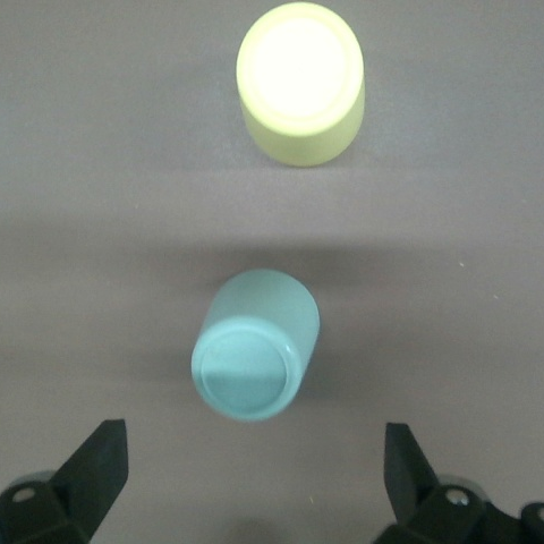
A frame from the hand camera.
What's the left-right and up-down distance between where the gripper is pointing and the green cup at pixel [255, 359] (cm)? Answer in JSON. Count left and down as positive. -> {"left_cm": 0.6, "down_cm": -1.1}
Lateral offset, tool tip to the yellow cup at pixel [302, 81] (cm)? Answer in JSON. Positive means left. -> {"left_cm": -1.7}
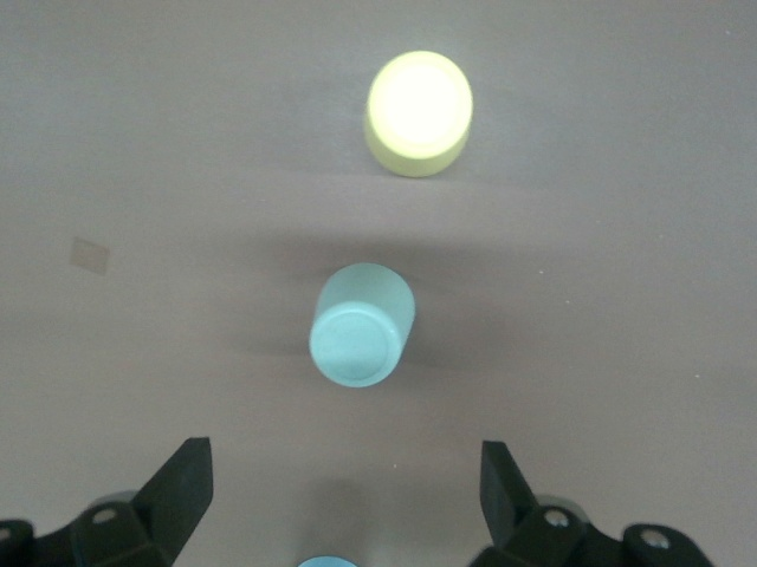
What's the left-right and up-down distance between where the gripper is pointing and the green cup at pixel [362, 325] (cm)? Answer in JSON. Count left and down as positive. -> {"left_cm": 0.0, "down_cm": -2.2}
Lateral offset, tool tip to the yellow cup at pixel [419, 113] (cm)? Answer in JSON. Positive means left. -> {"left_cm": -3.2}
